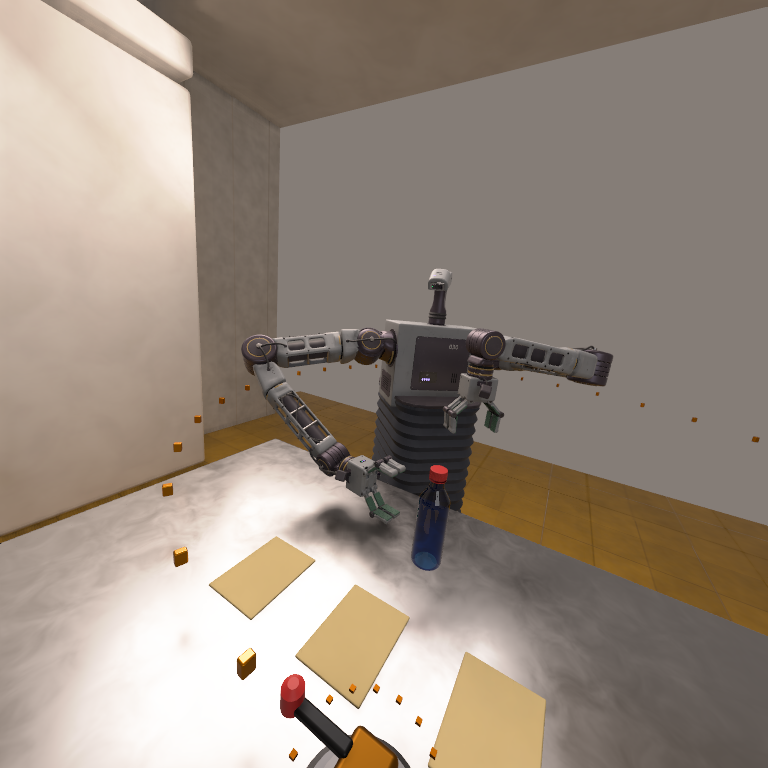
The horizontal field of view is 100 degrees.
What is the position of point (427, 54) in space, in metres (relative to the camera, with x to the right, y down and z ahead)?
(0.283, -2.144, 2.089)

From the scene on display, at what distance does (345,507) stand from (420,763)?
0.510 metres

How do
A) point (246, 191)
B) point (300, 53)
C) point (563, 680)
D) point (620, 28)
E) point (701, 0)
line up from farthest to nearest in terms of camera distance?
1. point (246, 191)
2. point (300, 53)
3. point (620, 28)
4. point (701, 0)
5. point (563, 680)

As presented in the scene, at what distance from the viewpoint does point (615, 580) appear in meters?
0.703

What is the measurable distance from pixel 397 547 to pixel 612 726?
1.378 feet

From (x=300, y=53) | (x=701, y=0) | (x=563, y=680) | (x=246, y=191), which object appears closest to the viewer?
(x=563, y=680)

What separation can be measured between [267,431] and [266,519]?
108.13 inches

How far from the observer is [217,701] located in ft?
1.409

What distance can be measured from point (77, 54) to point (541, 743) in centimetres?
296.2

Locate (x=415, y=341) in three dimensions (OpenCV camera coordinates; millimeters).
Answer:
(107, -145, 1094)

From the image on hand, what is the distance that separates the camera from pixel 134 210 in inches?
75.26

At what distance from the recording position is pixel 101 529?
2.307ft

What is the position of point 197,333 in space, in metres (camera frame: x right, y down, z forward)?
(-1.382, -0.374, 2.379)

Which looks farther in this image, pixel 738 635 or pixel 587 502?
pixel 587 502

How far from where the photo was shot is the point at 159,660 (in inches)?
18.49

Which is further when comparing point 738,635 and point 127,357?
point 127,357

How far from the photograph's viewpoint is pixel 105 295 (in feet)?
6.152

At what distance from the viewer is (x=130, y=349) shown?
6.680ft

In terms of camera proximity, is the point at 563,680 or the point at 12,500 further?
the point at 12,500

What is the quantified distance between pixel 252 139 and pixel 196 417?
307.8 centimetres

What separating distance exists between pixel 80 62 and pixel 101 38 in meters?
0.190

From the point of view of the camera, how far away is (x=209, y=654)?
0.484m

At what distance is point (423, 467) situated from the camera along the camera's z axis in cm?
111.9
